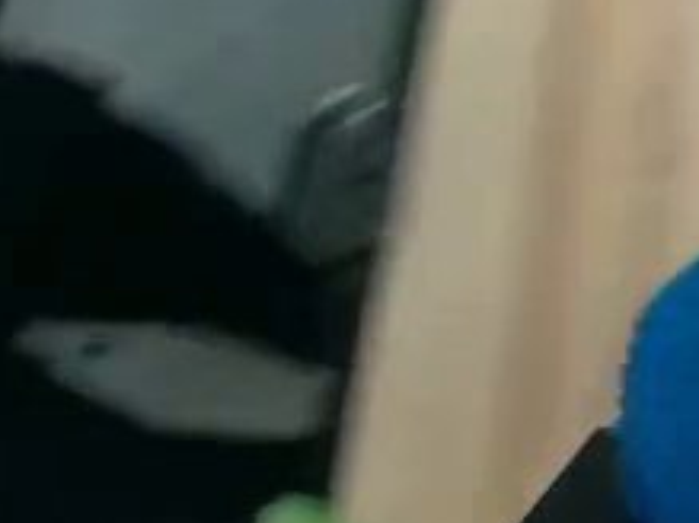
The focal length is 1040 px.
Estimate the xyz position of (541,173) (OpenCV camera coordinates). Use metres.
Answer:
(0.086, -0.039, 0.460)

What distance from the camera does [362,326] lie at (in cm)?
48.6

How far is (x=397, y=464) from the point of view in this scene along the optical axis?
0.45m

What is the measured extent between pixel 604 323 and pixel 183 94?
5.246ft

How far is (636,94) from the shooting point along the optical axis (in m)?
0.45

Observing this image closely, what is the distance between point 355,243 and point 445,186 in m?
0.05

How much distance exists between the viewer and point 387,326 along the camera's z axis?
1.568 ft

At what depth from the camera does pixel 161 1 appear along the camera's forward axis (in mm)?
2070

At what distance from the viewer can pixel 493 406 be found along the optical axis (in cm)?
43.2

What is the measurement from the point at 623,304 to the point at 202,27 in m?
1.66

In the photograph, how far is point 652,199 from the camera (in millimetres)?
423

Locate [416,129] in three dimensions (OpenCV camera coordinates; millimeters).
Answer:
(34, -64, 509)

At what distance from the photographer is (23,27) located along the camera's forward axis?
7.512 ft

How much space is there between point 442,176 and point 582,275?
3.64 inches

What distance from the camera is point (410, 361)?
0.46 meters

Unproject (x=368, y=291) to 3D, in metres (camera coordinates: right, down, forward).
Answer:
(0.011, 0.014, 0.490)
